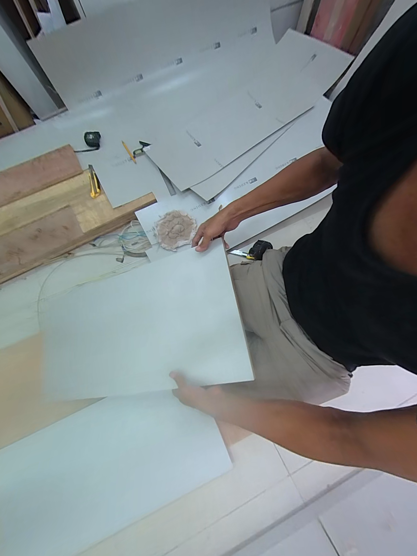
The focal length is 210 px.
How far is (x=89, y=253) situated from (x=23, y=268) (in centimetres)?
27.5

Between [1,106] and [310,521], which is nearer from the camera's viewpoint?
[310,521]

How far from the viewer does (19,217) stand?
2.911ft

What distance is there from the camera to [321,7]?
0.95m

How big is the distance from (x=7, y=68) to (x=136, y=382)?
4.387 ft

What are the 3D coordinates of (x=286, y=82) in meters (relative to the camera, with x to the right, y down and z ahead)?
(0.447, -1.116, 1.176)

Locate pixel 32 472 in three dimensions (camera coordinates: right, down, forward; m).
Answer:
(-0.584, 0.645, 0.682)

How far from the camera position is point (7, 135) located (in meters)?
0.95

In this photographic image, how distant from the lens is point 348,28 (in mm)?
1027

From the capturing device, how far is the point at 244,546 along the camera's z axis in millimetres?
631

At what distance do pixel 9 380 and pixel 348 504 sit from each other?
1.21 m

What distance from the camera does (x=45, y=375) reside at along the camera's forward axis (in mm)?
734

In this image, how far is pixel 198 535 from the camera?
0.66 m

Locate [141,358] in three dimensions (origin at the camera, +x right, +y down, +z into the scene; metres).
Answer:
(-0.201, 0.241, 0.618)

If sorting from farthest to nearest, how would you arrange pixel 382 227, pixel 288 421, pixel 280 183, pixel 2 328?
pixel 2 328, pixel 280 183, pixel 288 421, pixel 382 227

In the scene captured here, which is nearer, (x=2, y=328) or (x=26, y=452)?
(x=26, y=452)

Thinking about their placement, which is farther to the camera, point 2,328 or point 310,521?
point 2,328

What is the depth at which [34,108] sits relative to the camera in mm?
983

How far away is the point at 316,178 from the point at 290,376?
472mm

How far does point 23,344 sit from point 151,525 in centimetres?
79.2

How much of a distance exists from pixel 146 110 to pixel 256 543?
1.75 m

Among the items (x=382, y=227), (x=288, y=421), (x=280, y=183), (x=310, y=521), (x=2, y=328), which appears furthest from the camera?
(x=2, y=328)

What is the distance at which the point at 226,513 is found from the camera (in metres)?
0.67
